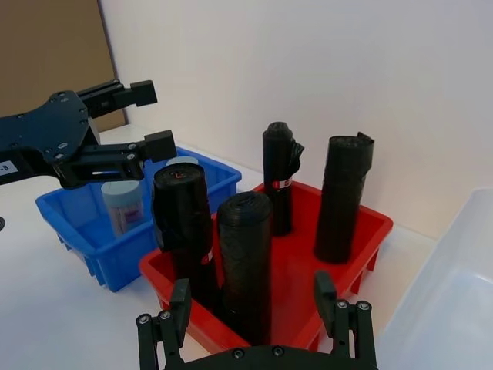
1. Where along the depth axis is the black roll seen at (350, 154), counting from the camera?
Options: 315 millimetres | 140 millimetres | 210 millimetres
315 millimetres
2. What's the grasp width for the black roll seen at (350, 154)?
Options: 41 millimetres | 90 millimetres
41 millimetres
